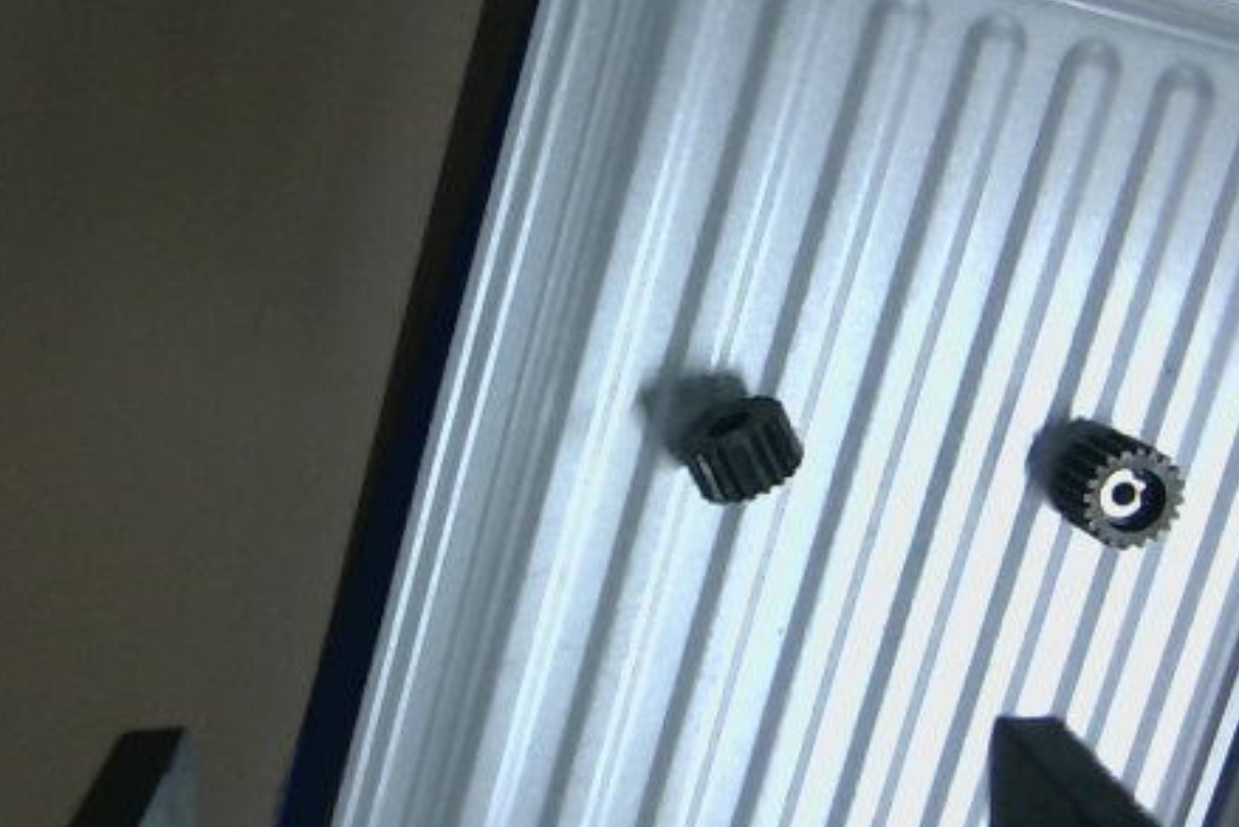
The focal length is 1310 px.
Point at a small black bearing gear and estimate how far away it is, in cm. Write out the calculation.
Position in the image: (1116, 486)
Opposite edges: (1089, 529), (1135, 438)
Span in the image = sqrt((1135 - 1089)^2 + (529 - 438)^2) = 102 px
Physical span: about 2.0 cm
Distance = focal length * physical span / span in the image = 1310 * 2.0 / 102 = 25.7 cm
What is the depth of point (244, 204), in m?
0.249
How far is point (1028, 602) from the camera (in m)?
0.269
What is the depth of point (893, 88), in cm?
25.2
